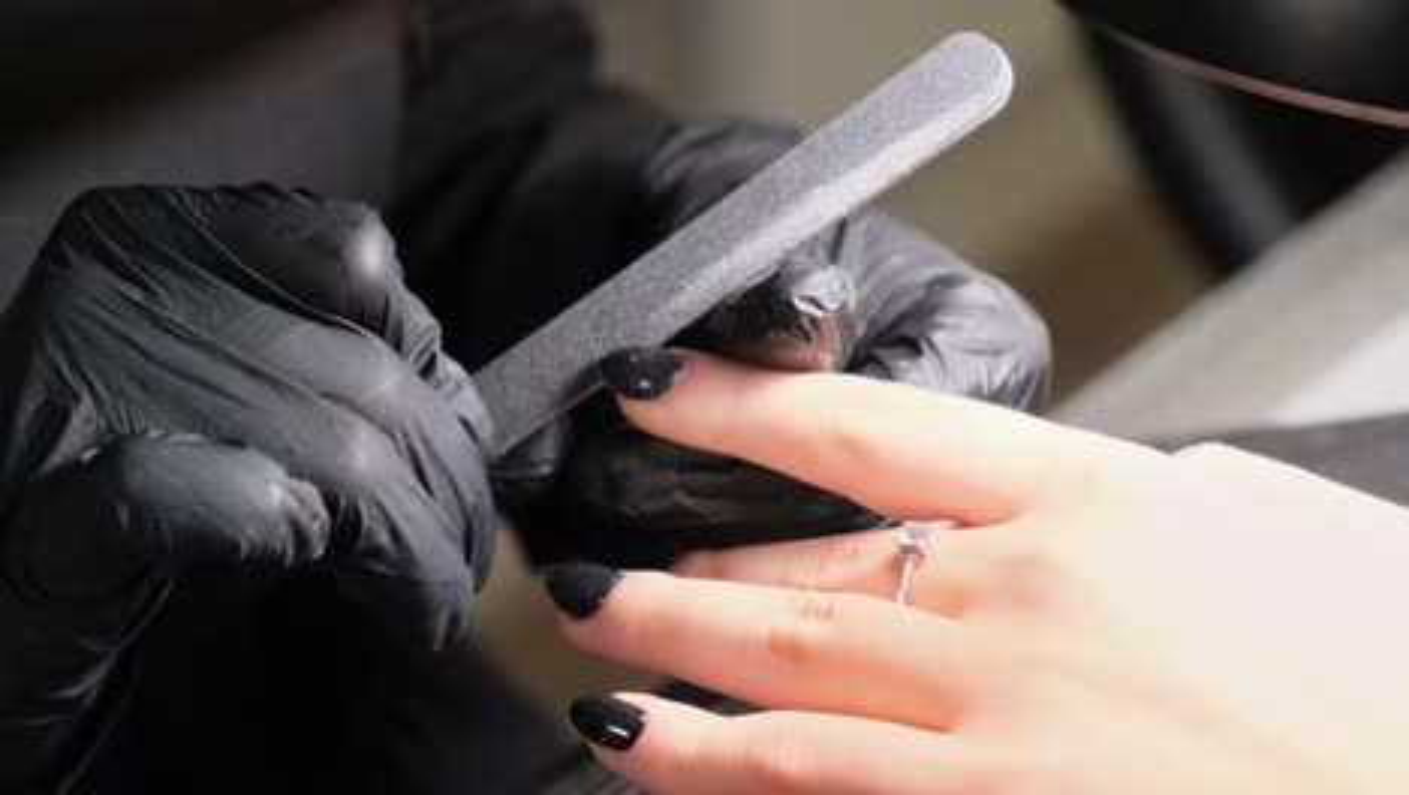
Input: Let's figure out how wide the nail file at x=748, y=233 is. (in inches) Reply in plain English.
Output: I'd put it at 0.7 inches.
